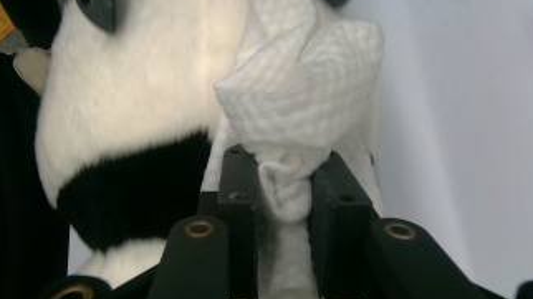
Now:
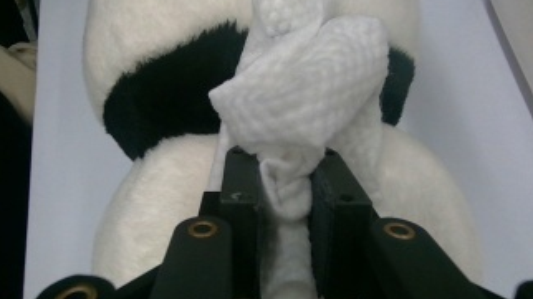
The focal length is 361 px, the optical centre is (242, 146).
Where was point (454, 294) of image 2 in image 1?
on the gripper
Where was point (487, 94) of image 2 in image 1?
out of view
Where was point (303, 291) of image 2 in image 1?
moved
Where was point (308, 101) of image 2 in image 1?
moved
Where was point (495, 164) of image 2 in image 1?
out of view
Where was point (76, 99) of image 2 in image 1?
hidden
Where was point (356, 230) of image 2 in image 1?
on the gripper
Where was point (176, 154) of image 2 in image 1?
hidden
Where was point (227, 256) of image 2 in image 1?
on the gripper
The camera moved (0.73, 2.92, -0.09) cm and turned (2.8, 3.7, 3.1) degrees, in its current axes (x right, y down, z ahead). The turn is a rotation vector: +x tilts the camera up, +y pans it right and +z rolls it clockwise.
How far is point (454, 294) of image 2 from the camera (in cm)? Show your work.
Match in image 1: it moves with the camera, so can't triangulate
Depth by eye ~ 5.3 cm
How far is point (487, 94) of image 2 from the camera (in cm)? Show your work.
Match in image 1: out of view, so can't triangulate
Depth by eye ~ 23.9 cm
